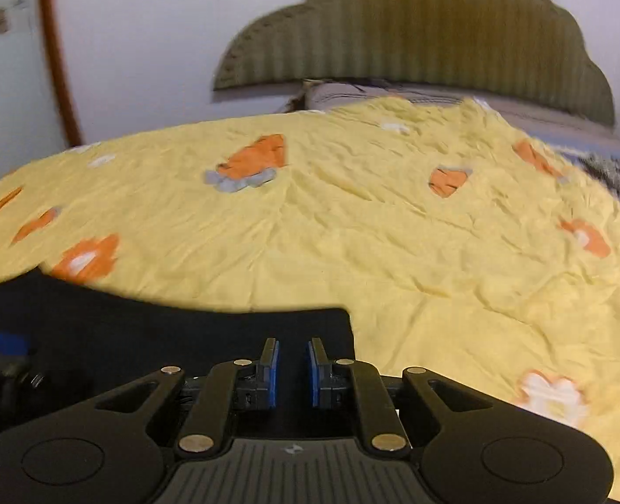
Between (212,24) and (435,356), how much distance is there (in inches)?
53.93

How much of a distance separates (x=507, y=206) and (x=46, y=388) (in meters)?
0.449

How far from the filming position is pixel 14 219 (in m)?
0.366

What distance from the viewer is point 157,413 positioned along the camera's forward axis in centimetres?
6.2

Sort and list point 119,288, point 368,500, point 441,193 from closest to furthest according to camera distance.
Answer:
point 368,500
point 119,288
point 441,193

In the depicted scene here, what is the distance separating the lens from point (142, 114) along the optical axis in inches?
48.95

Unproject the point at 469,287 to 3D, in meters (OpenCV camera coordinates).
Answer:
(0.120, 0.025, 0.225)

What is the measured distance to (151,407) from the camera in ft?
0.206

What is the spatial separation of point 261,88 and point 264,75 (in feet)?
0.228

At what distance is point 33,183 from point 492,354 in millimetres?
775

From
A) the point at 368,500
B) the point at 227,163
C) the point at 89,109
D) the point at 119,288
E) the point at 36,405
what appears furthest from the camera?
the point at 89,109

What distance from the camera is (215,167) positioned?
416mm

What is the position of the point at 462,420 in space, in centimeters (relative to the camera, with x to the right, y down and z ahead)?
(3.4, 3.6, 6.0)

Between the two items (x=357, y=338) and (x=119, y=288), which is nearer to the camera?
(x=357, y=338)

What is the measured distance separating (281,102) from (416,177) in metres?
1.051

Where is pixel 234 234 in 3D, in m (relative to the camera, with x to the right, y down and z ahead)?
(-0.068, -0.016, 0.290)

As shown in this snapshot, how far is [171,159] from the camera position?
1.511ft

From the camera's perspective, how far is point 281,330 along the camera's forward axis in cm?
19.2

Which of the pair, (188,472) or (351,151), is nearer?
(188,472)

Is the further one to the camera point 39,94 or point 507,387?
point 39,94

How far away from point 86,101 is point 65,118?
0.439 ft

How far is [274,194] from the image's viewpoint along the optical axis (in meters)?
0.347

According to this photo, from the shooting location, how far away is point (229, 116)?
128.1 centimetres
